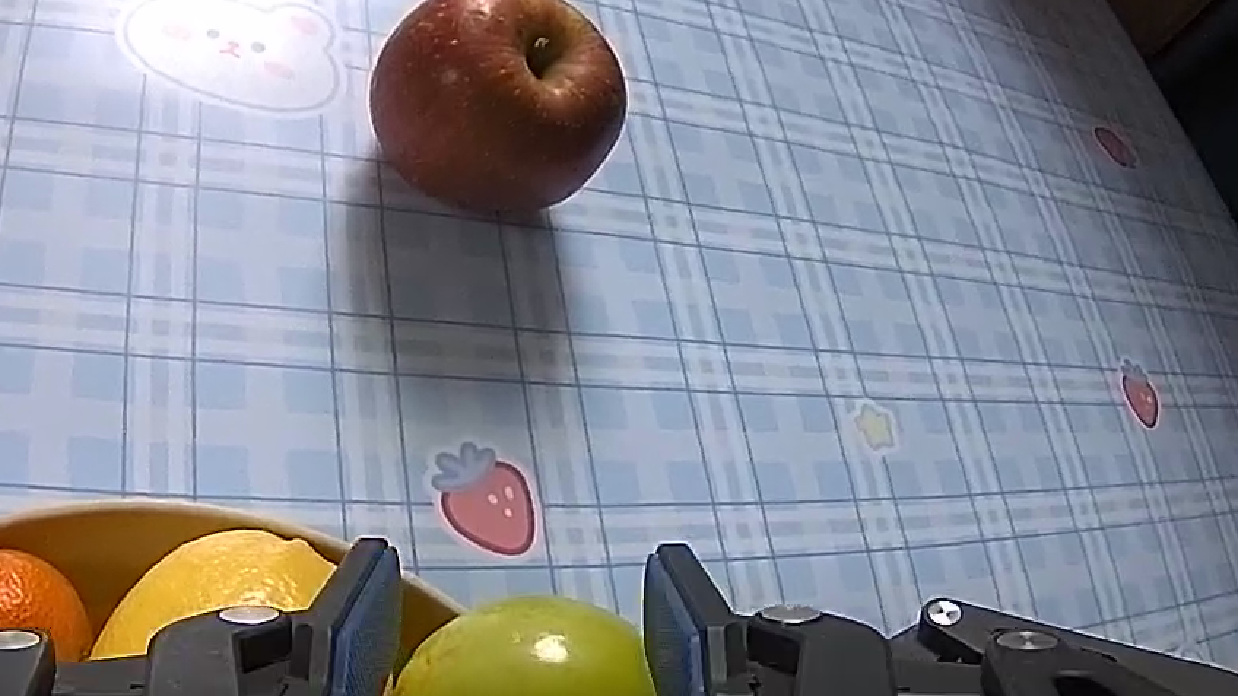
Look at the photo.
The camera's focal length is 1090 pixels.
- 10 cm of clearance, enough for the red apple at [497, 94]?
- Yep
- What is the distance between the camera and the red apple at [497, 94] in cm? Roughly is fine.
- 26 cm
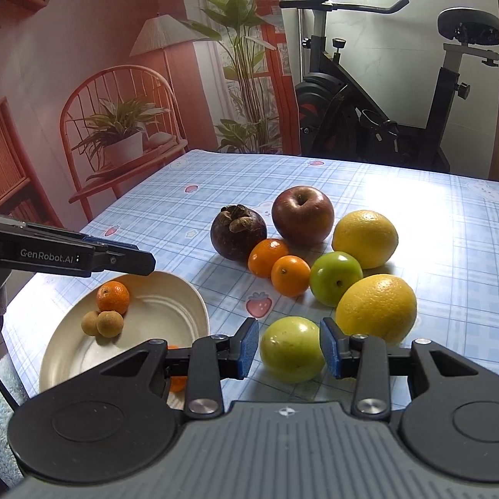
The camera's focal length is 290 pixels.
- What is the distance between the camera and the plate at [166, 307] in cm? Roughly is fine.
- 27 cm
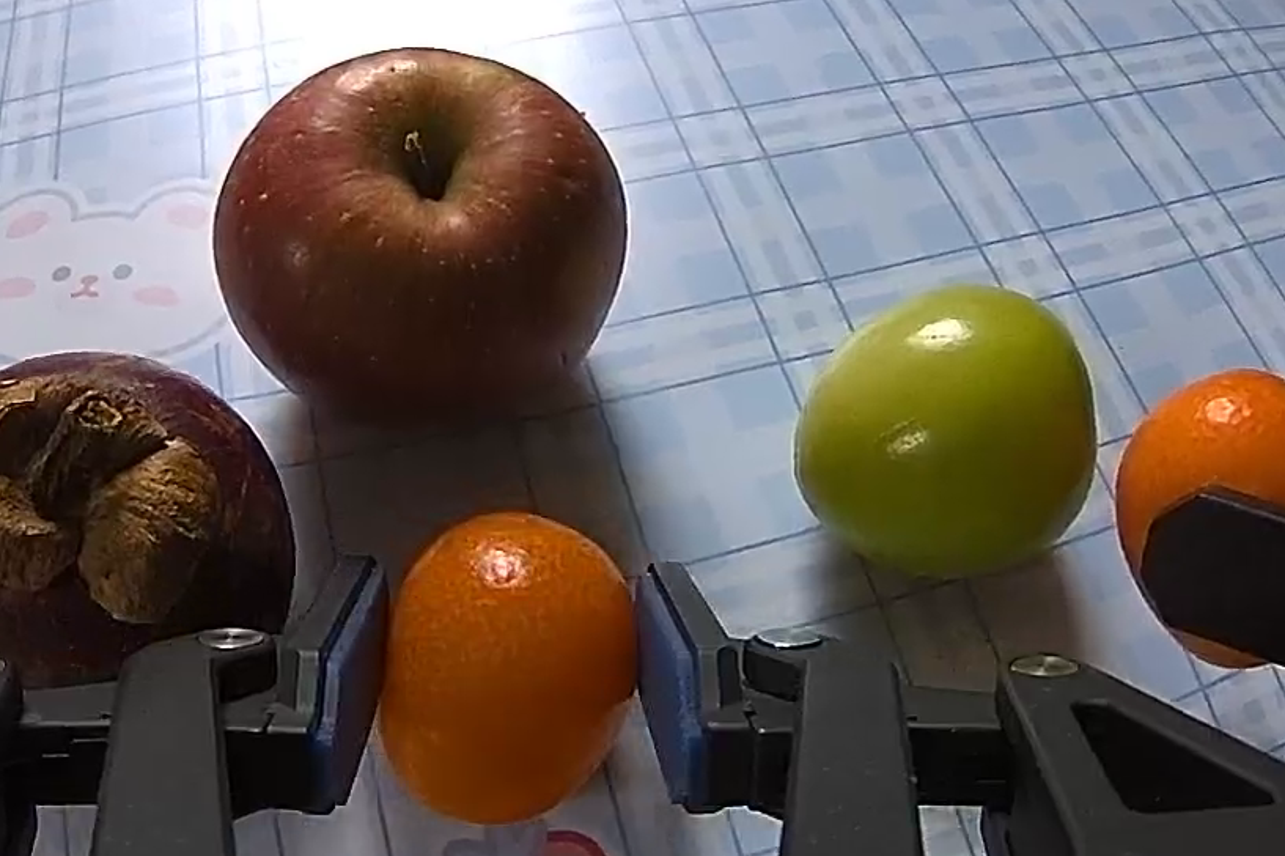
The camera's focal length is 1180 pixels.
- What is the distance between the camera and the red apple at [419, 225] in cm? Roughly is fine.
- 17 cm
